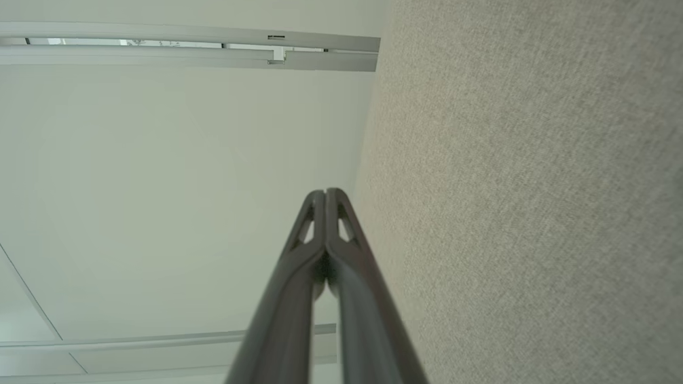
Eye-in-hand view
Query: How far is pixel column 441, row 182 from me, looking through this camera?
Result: 248 millimetres
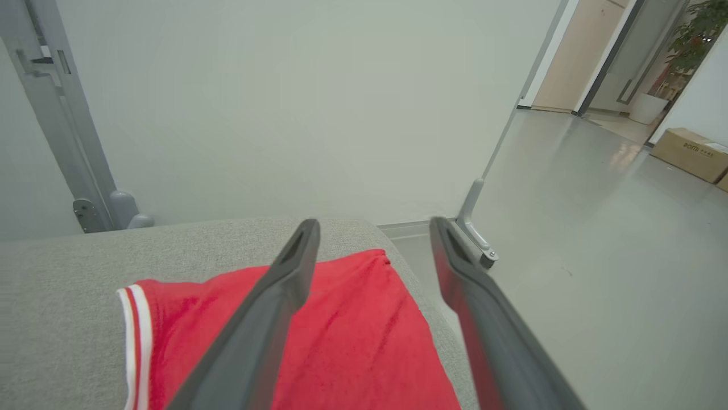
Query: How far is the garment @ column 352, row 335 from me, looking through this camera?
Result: 226 millimetres
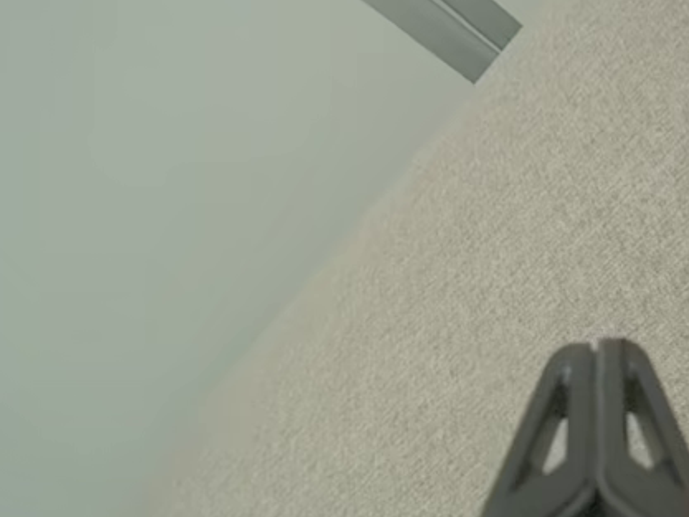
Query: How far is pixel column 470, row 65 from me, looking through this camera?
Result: 789 millimetres
